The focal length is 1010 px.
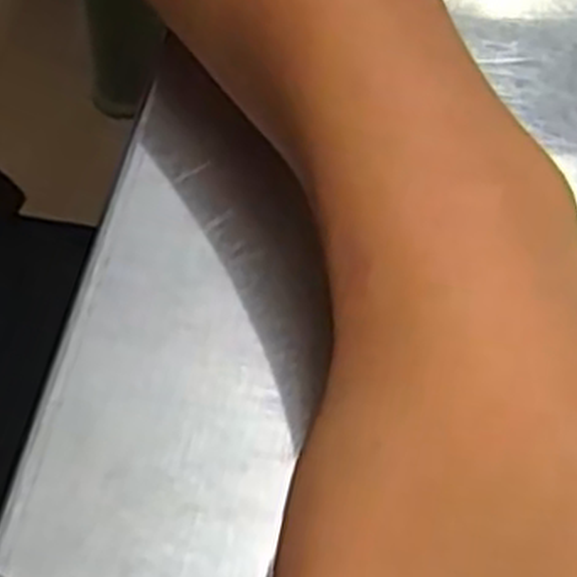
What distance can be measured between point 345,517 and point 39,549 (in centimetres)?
10.0

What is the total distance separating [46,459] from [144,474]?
0.076 ft

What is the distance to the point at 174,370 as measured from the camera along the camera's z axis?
26.0 centimetres

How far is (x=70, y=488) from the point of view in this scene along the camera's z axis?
24.9 centimetres

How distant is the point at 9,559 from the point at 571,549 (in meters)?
0.139

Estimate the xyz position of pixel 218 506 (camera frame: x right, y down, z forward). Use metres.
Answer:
(-0.015, 0.049, 0.246)

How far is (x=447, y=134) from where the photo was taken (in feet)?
0.643

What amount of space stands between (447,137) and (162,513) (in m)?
0.112

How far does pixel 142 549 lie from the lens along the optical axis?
244mm

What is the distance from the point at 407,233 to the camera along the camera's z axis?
0.187 m

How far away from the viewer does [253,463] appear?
0.251m

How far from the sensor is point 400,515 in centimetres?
16.5

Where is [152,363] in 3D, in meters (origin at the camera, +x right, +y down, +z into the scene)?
(-0.033, 0.018, 0.261)

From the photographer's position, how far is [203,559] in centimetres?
24.2

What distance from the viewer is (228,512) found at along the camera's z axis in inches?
9.68

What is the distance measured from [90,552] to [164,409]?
35mm

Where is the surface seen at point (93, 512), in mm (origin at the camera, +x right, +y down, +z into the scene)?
(-43, 50, 247)
